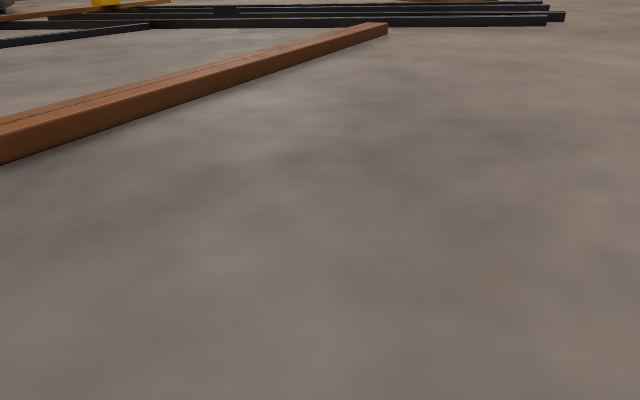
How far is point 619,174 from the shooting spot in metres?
0.213

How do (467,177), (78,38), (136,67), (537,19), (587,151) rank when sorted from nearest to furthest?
(467,177), (587,151), (136,67), (537,19), (78,38)

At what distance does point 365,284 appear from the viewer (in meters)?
0.144

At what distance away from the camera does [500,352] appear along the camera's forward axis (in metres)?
0.117

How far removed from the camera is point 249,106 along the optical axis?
1.137 feet

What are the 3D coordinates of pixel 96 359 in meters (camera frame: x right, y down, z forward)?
(-0.063, 0.045, 0.119)

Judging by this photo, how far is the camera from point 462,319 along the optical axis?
0.128 meters

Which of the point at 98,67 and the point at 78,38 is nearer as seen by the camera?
the point at 98,67

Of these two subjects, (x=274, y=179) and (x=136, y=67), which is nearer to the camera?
(x=274, y=179)

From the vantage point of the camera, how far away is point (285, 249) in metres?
0.164

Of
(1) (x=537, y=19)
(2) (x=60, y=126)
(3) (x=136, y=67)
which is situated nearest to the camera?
(2) (x=60, y=126)

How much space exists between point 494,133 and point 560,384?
7.60 inches

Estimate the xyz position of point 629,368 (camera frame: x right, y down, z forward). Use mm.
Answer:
(80, 44, 111)

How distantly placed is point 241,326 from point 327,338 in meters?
0.026

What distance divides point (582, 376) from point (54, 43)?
898mm

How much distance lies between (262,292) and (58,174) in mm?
163

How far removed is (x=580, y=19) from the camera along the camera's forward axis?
32.05 inches

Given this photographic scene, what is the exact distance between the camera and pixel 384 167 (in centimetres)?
23.0

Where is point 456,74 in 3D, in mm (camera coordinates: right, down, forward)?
(136, -125, 426)

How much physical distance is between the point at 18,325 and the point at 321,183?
0.134 meters

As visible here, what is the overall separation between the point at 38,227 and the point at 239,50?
0.483m

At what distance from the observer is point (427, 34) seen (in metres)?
0.697

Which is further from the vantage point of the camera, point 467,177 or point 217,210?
point 467,177
